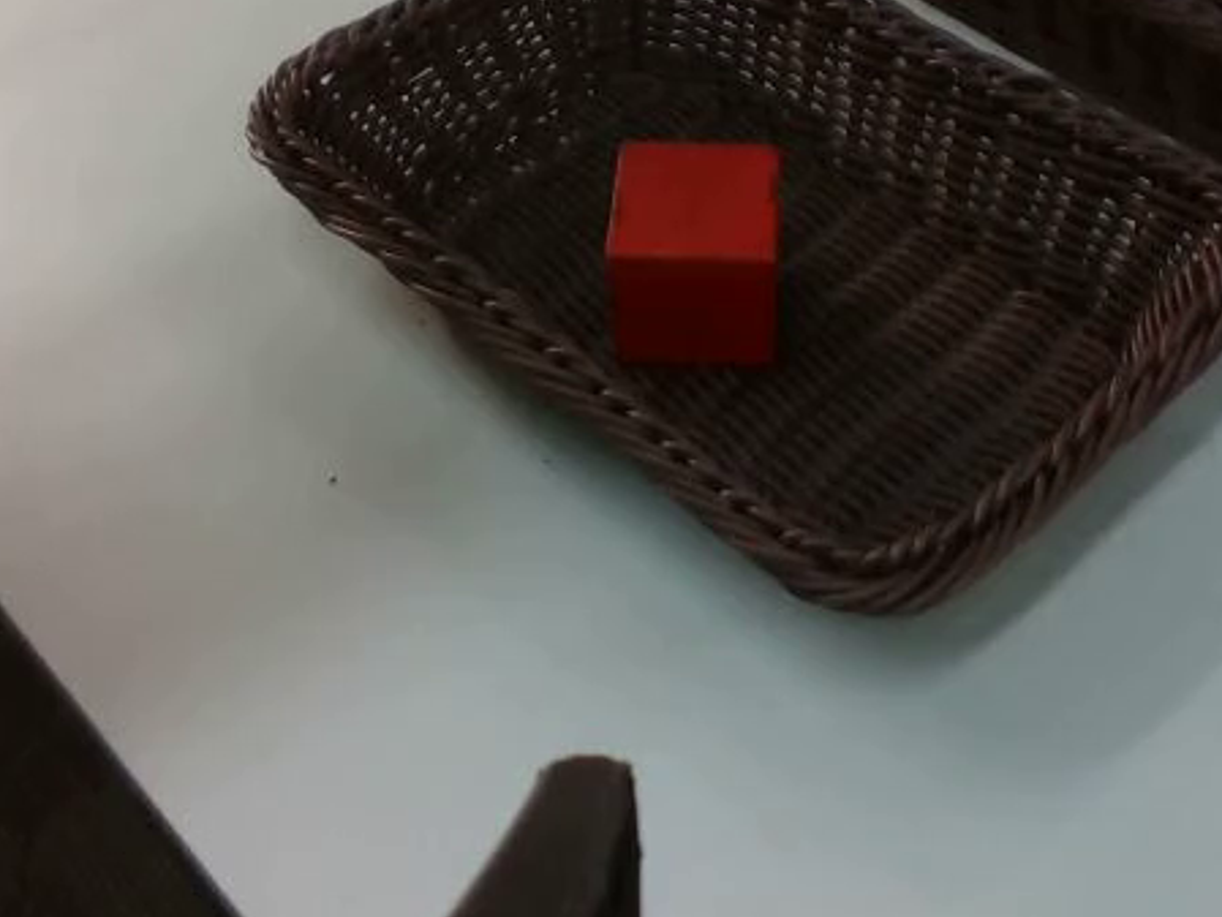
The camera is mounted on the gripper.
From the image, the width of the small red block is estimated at 49 millimeters.
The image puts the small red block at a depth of 479 millimeters.
